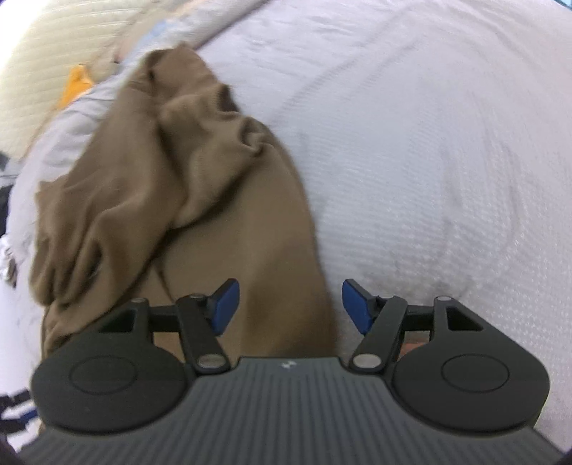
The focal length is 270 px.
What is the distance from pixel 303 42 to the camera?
0.325 meters

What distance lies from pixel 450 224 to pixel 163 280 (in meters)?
0.258

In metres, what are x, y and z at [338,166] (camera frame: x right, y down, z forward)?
(0.040, -0.050, 0.219)

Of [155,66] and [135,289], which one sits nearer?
[135,289]

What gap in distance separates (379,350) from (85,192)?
365 mm

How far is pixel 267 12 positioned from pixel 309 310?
57.8 cm

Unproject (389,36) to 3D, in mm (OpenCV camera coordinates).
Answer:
(129, -248, 264)

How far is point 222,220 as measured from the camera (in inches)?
9.10

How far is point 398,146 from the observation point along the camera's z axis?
0.673 feet

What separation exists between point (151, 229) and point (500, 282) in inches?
11.76

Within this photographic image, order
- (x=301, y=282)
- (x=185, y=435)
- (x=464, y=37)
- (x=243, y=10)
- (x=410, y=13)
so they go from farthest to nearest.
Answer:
(x=243, y=10), (x=410, y=13), (x=464, y=37), (x=301, y=282), (x=185, y=435)

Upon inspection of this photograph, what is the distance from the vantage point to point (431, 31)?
0.241m

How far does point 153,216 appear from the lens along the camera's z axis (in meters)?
0.236

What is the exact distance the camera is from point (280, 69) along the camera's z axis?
0.313 m

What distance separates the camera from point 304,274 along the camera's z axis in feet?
0.598

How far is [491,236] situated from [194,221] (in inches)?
10.03

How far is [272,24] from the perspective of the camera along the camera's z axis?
393 millimetres

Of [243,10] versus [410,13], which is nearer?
[410,13]

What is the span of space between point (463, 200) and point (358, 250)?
0.298 feet

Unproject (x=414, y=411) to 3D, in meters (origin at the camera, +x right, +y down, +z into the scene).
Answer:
(0.025, 0.038, 0.039)

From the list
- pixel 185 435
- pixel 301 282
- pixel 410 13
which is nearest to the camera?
pixel 185 435

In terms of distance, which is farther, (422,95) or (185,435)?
(422,95)

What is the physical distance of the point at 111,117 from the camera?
0.948 feet
